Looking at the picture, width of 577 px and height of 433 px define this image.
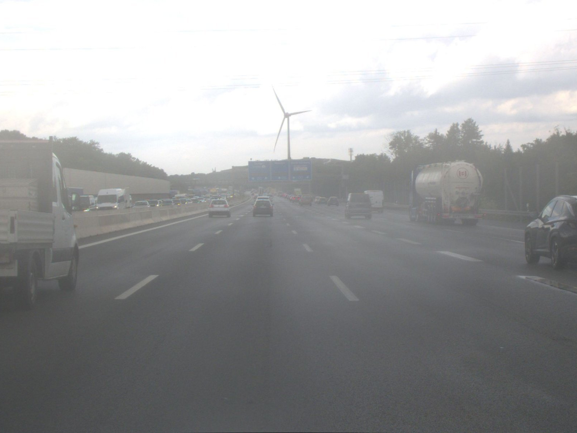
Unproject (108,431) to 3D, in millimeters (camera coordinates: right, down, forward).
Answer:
(-1189, 1412, 8167)

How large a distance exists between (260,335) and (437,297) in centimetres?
619

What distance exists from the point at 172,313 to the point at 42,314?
1.75 m

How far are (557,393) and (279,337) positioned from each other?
15.9 ft

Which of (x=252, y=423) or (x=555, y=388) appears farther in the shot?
(x=555, y=388)

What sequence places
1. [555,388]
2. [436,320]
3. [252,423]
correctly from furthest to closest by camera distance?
[436,320] → [555,388] → [252,423]

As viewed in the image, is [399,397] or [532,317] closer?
[399,397]

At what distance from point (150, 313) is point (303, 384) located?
266 inches

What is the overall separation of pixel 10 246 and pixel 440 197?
219ft

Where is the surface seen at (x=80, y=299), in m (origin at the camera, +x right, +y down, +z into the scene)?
(-3.21, 1.27, 19.04)

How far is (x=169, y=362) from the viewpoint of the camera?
11693mm

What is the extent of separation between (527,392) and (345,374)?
5.51 ft

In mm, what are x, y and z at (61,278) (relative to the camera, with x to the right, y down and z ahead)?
(-3329, 900, 18091)

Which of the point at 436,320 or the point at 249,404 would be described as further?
the point at 436,320

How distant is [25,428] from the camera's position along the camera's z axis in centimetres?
827

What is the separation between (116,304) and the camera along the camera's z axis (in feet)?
59.4

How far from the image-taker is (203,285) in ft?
72.7

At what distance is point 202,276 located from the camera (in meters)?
24.9

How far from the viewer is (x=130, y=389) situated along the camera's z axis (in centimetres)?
1005

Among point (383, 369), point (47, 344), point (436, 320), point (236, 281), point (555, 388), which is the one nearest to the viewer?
point (555, 388)

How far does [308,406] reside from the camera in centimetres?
920

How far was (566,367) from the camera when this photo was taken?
1133 cm

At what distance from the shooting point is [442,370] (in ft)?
37.0
